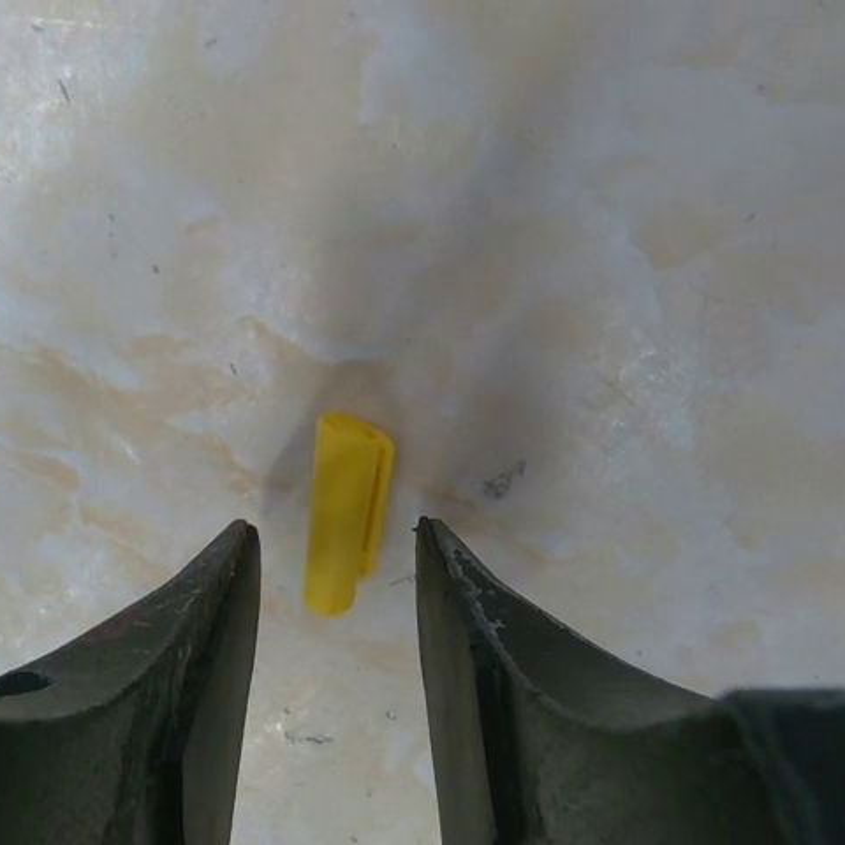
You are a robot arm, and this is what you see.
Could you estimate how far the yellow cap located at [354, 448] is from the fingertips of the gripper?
18 mm

